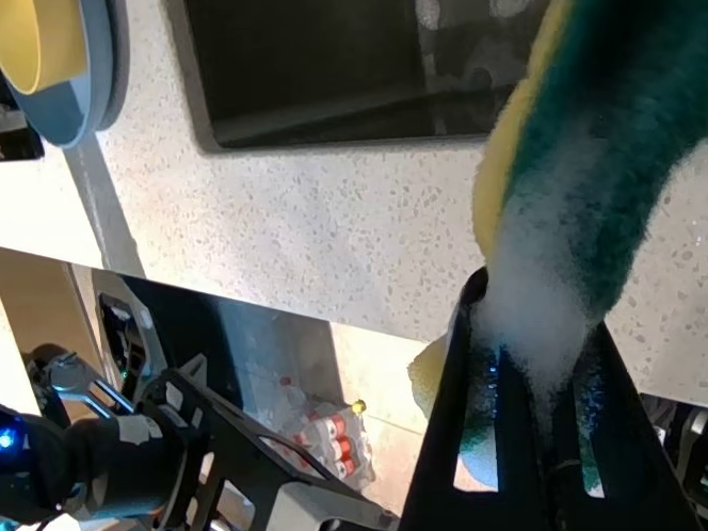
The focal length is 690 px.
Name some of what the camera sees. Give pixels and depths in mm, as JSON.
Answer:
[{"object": "sponge", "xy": [626, 100], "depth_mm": 90}]

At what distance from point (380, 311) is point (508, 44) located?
247 mm

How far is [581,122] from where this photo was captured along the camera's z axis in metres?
0.092

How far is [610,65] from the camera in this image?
0.090 metres

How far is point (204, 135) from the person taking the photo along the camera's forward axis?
1.571 ft

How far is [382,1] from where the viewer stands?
1.767ft

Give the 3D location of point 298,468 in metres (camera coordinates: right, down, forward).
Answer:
(-0.044, 0.165, 0.565)

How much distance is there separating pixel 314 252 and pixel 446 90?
0.224 metres

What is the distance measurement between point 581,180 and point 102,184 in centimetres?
57.2

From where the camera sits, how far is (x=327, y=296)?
411 mm

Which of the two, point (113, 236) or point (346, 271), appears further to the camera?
point (113, 236)

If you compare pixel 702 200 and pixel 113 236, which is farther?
pixel 113 236

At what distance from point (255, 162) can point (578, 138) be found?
0.350 metres

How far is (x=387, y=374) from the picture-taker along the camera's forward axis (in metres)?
1.904

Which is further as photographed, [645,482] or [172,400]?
[172,400]

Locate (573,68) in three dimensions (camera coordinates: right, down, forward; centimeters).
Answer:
(3.0, -2.7, 9.1)

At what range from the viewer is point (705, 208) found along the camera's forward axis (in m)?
0.227

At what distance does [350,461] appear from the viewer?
209.0 cm
